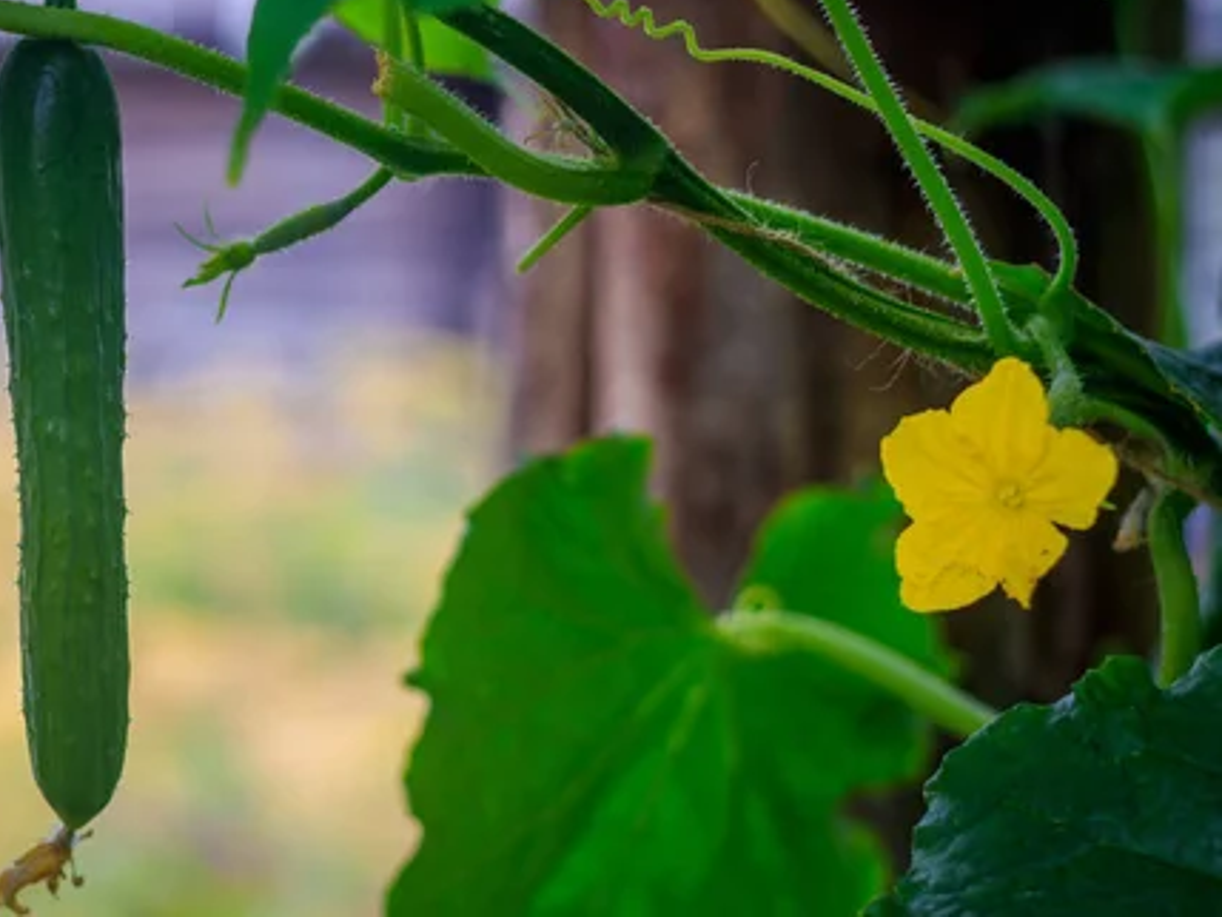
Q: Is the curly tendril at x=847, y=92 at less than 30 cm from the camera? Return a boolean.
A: false
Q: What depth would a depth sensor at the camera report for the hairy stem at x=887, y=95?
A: 63.5 cm
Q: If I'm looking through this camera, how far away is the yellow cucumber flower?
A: 59.6 cm
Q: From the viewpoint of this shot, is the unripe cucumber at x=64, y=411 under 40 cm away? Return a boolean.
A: false
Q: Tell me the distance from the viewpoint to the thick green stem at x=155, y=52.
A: 61.4 cm
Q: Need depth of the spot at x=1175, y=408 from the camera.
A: 66.6 cm
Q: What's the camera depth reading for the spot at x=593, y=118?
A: 62.1 cm
